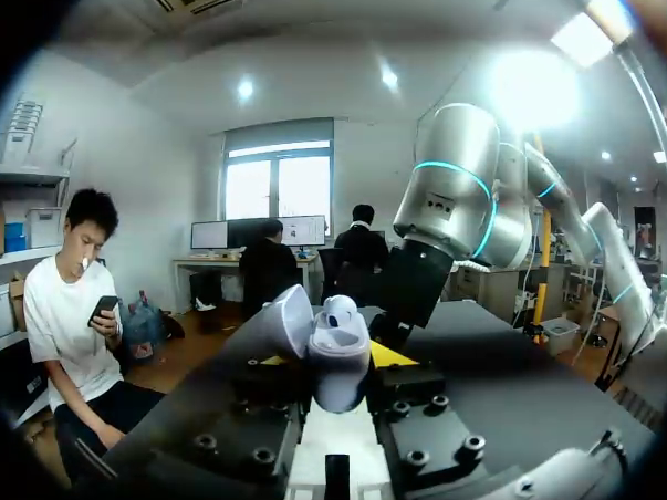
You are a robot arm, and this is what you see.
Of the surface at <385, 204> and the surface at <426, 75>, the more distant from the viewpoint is the surface at <385, 204>.
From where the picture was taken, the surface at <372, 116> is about 2.74 metres away.
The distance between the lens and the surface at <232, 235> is 2.48 metres.
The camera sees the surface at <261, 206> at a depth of 3.03 metres.
